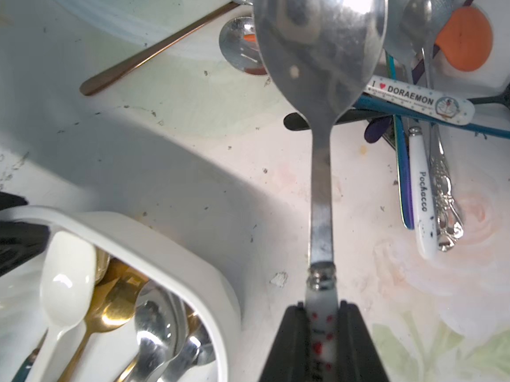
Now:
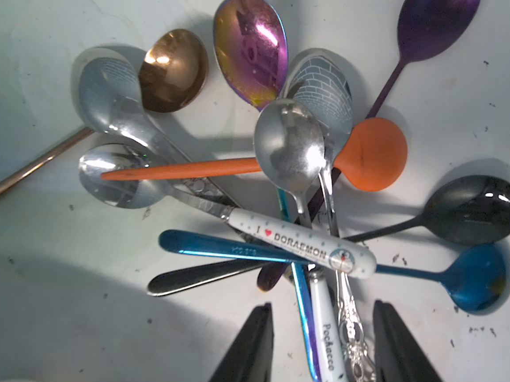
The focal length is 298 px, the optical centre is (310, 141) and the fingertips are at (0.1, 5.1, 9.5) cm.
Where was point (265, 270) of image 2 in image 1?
[372, 125]
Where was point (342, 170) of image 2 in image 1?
[441, 46]
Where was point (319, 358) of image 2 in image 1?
[412, 202]
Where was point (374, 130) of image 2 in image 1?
[471, 15]
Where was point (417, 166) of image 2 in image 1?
[498, 56]
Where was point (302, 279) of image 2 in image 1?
[401, 133]
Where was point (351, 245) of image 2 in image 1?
[454, 95]
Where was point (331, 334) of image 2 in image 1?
[426, 180]
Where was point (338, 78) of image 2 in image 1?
out of view
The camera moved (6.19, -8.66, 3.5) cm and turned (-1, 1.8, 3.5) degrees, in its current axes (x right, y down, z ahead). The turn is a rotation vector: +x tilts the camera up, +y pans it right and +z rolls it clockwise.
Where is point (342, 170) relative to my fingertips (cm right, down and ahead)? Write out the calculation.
Same point in image 1: (441, 46)
Lens distortion: small
Without the rotation = (441, 46) rotated by (1, -1.8, -3.5) degrees = (425, 34)
Disparity in y = 34 - 170 = -136 px
Pixels from centre = 34 - 141 = -107 px
Depth = (focal length * move down - pixels from centre * move ahead) / disparity = (298 * (-8.66) - (-107) * 3.5) / (-136) = (-2580.68 - (-374.5)) / (-136) = -2206.18 / (-136) = 16.2 cm
Right of the camera: about 1.7 cm
Down from the camera: about 1.4 cm
From the fingertips = (right, down, depth) - fingertips = (1.7, 1.4, 16.2) - (0.1, 5.1, 9.5) = (1.6, -3.7, 6.7) cm
Between the fingers? no
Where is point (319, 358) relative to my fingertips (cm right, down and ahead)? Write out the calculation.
Same point in image 1: (412, 202)
Lens distortion: small
Without the rotation = (412, 202) rotated by (1, -1.8, -3.5) degrees = (405, 190)
Disparity in y = 190 - 358 = -168 px
Pixels from centre = 190 - 141 = 49 px
Depth = (focal length * move down - pixels from centre * move ahead) / disparity = (298 * (-8.66) - 49 * 3.5) / (-168) = (-2580.68 - 171.5) / (-168) = -2752.18 / (-168) = 16.4 cm
Right of the camera: about 0.4 cm
Down from the camera: about 11.1 cm
From the fingertips = (right, down, depth) - fingertips = (0.4, 11.1, 16.4) - (0.1, 5.1, 9.5) = (0.3, 6.0, 6.9) cm
Between the fingers? no
